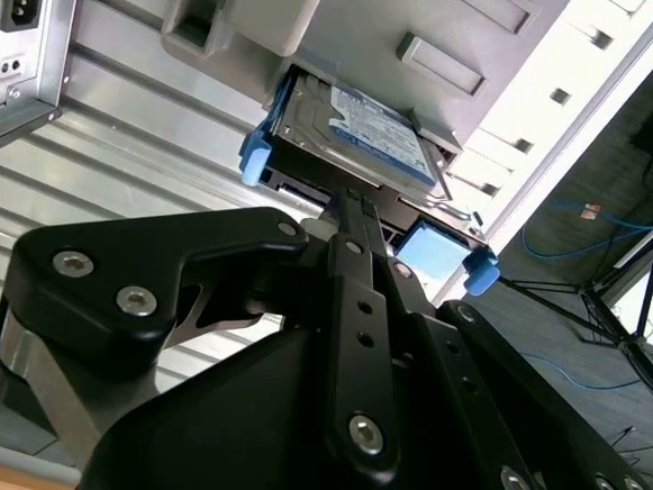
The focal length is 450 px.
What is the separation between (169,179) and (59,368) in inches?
11.76

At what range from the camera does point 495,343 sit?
0.363ft

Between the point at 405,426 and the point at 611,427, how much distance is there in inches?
81.66

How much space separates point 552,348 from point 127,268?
1677 mm

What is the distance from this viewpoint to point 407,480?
0.223 feet

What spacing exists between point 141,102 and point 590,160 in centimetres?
121.3

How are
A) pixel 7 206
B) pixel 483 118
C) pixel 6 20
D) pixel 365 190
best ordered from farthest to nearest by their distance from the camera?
pixel 7 206 > pixel 483 118 > pixel 6 20 > pixel 365 190

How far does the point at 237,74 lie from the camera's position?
30.0 cm

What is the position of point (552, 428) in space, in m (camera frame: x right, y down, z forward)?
(0.045, 0.037, 0.090)

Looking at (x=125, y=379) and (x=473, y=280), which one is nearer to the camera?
(x=125, y=379)

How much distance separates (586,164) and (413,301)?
1292mm

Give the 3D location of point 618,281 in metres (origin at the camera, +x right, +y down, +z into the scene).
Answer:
(0.807, 0.101, 1.234)

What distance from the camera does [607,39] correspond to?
0.291 m

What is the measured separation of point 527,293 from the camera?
1204 mm

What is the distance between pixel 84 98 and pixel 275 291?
0.287 metres

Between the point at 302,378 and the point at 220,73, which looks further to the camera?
the point at 220,73

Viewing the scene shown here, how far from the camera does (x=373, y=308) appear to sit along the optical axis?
0.313 feet

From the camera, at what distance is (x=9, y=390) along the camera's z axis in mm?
83

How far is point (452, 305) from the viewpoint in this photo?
121 mm

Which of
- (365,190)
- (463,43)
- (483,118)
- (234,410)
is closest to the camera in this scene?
(234,410)

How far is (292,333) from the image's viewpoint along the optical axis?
8.9 centimetres

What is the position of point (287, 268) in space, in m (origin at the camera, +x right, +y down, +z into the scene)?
(-0.010, 0.006, 0.110)

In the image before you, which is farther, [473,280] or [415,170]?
[415,170]
